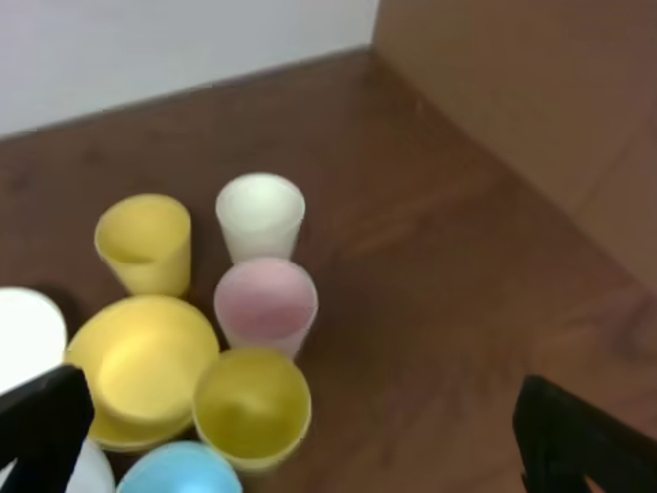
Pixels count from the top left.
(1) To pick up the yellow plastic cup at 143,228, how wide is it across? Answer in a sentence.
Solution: It's about 75 mm across.
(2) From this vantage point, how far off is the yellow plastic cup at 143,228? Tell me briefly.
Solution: Around 401 mm.
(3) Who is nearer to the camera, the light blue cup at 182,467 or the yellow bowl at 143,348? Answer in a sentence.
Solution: That would be the light blue cup.
